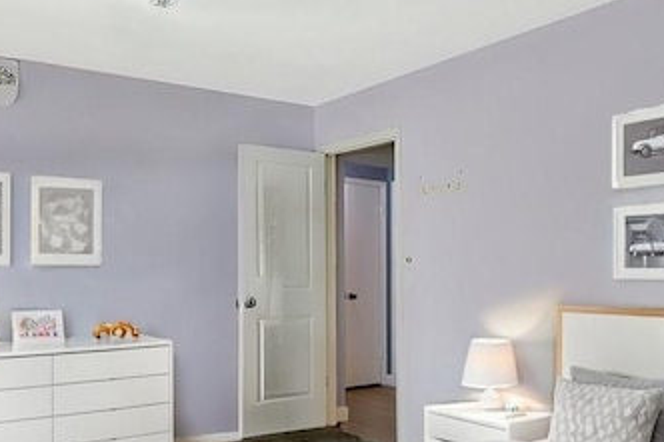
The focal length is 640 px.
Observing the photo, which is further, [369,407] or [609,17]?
[369,407]

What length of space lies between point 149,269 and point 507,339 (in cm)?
224

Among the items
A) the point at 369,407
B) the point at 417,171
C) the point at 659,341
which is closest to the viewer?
the point at 659,341

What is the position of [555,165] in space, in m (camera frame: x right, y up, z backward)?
(1.10, 0.27, -3.50)

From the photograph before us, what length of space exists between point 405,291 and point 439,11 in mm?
1749

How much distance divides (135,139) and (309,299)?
178cm

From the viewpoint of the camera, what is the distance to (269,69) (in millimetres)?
4154

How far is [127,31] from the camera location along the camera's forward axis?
3350 millimetres

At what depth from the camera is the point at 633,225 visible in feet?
10.4

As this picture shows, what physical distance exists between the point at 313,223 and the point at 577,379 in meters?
2.42

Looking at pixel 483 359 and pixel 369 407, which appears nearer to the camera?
pixel 483 359

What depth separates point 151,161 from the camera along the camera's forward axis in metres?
4.23

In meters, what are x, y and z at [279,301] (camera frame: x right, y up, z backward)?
(-0.41, -0.60, -4.76)

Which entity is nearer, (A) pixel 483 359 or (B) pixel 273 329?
(A) pixel 483 359

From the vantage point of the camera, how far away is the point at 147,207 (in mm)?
4190

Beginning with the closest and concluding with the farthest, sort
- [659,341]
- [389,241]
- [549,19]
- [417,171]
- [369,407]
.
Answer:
[659,341], [549,19], [417,171], [369,407], [389,241]

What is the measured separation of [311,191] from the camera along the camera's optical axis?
4.98 m

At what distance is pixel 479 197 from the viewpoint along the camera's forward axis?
12.7 ft

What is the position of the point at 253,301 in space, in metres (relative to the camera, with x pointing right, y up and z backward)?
(-0.58, -0.58, -4.61)

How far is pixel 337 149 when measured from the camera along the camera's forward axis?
4.94 metres

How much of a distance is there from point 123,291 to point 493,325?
2.27 meters

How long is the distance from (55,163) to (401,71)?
7.45 ft

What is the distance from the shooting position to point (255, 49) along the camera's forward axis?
375 centimetres
